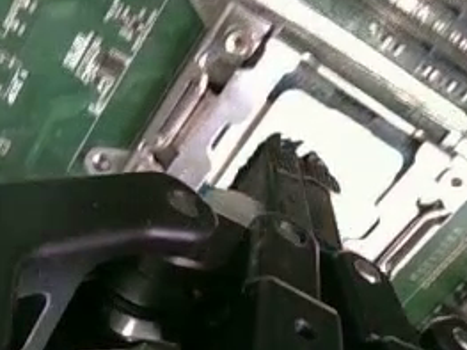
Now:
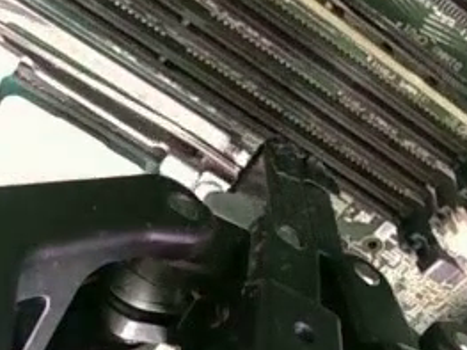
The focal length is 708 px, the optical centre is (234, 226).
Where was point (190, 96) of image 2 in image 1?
[446, 85]
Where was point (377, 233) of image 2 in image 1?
out of view
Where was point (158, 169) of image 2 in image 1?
[412, 156]
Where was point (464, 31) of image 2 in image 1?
out of view
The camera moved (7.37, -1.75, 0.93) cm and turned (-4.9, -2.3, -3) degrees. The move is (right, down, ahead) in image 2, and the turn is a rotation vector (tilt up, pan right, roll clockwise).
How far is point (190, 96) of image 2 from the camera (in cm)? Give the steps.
Match in image 1: (446, 85)
Lens distortion: small
With the camera's turn undone = (446, 85) rotated by (4.9, 2.3, 3) degrees = (491, 31)
Disparity in x = 491 - 190 = 301 px
Pixels from centre = 491 - 234 = 257 px
Depth = (focal length · move right - pixels from centre · move ahead) / disparity = (708 · 7.37 - 257 · 0.93) / 301 = (5217.96 - 239.01) / 301 = 4978.95 / 301 = 16.5 cm
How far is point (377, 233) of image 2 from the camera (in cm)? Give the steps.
Match in image 1: out of view, so can't triangulate
Estimated depth ≈ 18.4 cm
